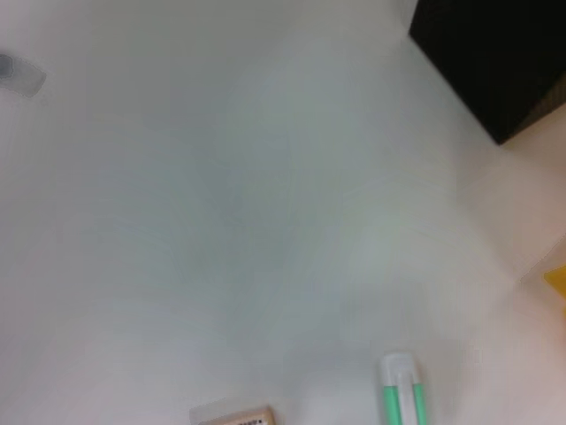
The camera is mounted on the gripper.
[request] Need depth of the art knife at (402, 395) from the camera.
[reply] 21.0 centimetres
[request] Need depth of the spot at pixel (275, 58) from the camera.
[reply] 25.8 centimetres
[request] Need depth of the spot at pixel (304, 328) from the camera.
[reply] 22.6 centimetres
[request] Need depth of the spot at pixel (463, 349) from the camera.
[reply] 22.2 centimetres
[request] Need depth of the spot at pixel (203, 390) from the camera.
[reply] 22.1 centimetres
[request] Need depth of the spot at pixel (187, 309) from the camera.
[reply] 22.9 centimetres
